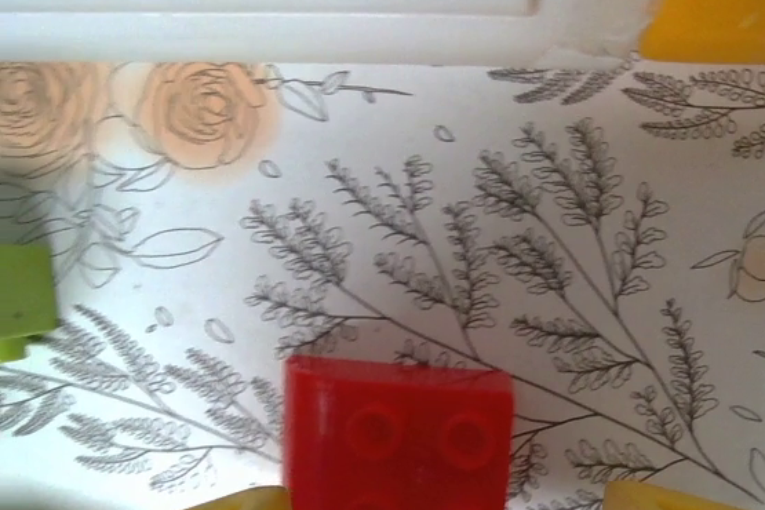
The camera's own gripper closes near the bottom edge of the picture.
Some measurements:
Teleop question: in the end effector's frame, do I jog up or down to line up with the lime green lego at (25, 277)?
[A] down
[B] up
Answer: [B] up
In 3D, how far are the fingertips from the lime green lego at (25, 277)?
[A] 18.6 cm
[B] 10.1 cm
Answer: [B] 10.1 cm
